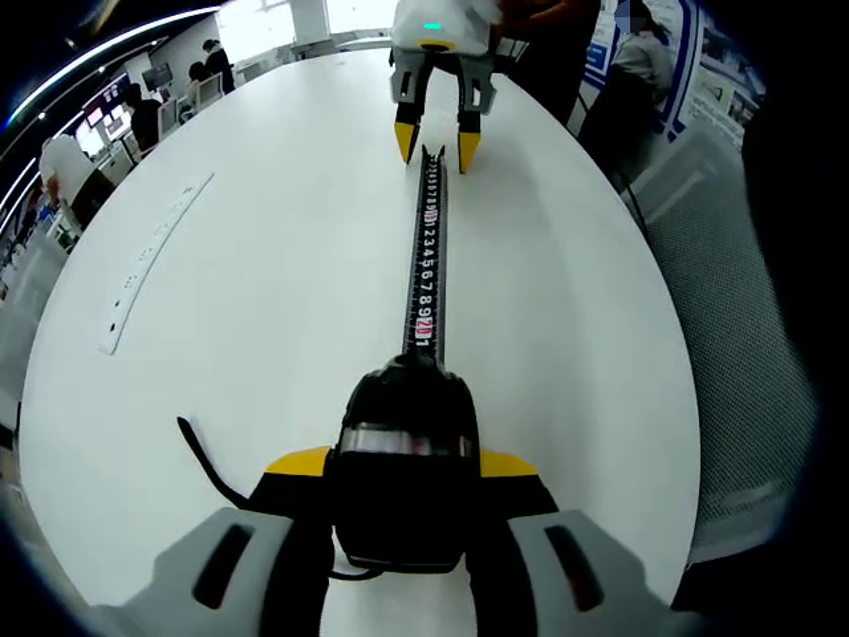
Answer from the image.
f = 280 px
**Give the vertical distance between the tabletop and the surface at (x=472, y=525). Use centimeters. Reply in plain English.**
Relative to the tabletop, the height of the surface at (x=472, y=525) is 7.7 centimeters.

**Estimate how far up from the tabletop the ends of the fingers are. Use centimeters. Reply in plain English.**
The fingertips are 3.0 centimeters off the tabletop.

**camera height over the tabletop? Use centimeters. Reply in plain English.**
The lens's height over the tabletop is 16.0 centimeters.

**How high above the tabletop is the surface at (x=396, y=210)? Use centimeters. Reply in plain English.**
Measured up from the tabletop, the surface at (x=396, y=210) is at 0.0 centimeters.

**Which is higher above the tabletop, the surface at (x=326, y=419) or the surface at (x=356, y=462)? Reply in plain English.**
The one that's higher is the surface at (x=356, y=462).

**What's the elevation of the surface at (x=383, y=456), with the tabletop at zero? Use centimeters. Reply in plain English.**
Relative to the tabletop, the height of the surface at (x=383, y=456) is 8.2 centimeters.

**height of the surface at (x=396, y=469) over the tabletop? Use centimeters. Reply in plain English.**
Relative to the tabletop, the height of the surface at (x=396, y=469) is 8.2 centimeters.

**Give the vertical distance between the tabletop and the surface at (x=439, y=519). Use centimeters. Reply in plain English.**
Relative to the tabletop, the height of the surface at (x=439, y=519) is 8.0 centimeters.

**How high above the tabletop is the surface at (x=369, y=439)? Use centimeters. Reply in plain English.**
Relative to the tabletop, the height of the surface at (x=369, y=439) is 8.1 centimeters.

